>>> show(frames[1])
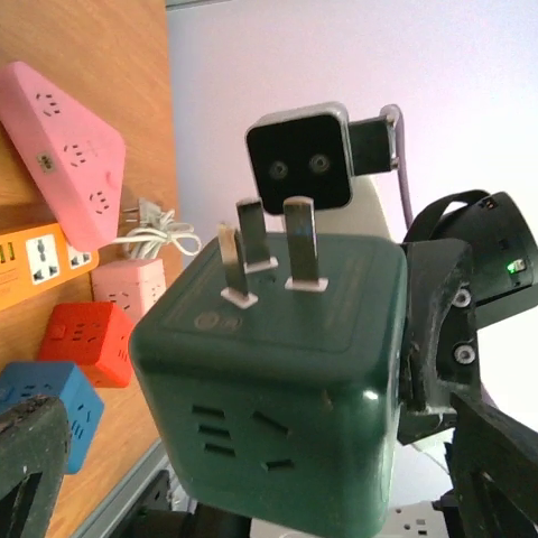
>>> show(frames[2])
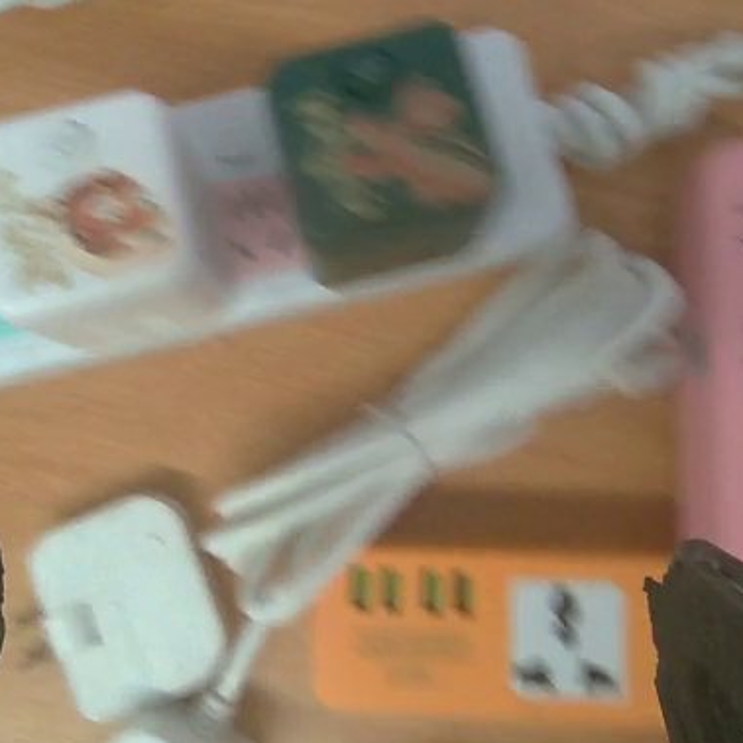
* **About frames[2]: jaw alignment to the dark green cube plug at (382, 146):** right 14 mm, up 22 mm
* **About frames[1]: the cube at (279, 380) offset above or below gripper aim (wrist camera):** up 19 mm
